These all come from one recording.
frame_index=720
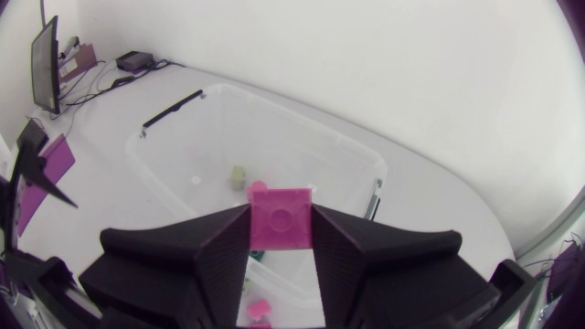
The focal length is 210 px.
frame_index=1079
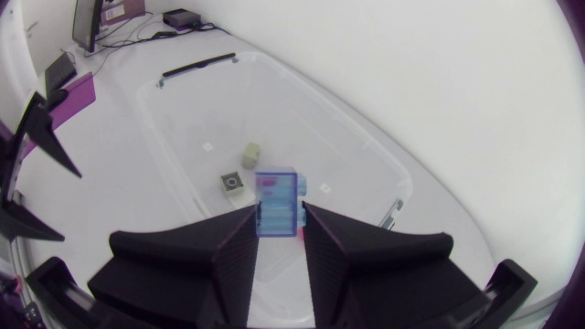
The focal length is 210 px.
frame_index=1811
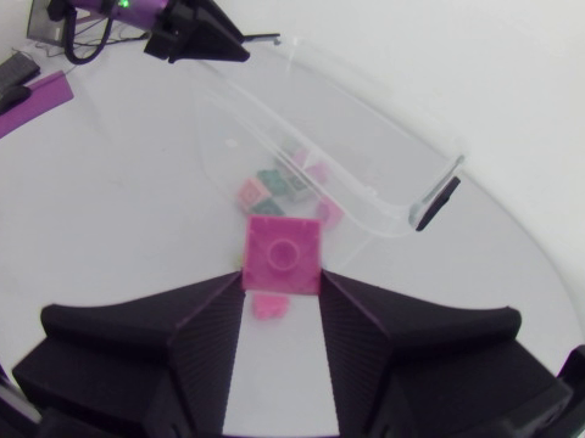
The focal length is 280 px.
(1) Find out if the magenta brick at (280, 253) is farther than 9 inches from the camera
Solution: No.
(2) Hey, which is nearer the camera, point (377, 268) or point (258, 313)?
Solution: Point (258, 313).
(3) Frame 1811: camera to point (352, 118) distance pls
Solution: 13.0 inches.
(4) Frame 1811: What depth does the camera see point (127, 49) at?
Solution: 24.1 inches.
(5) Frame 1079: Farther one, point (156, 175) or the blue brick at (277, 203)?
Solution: Point (156, 175).
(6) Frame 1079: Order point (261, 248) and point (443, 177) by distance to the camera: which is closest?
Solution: Point (261, 248).
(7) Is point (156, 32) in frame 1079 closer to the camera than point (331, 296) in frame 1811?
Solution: No.
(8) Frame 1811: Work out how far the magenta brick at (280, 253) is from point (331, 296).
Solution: 1.1 inches.
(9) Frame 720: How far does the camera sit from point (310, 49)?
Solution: 19.6 inches.
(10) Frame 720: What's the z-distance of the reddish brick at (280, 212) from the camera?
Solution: 3.9 inches.
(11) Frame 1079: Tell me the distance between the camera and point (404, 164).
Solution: 17.9 inches.
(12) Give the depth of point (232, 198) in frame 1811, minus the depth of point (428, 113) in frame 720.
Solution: -3.4 inches.
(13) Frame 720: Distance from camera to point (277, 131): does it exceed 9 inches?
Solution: Yes.
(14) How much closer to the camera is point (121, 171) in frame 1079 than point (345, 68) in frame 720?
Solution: 7.3 inches.
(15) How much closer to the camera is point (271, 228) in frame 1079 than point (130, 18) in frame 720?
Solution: 23.4 inches.
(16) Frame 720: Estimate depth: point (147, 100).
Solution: 22.3 inches.
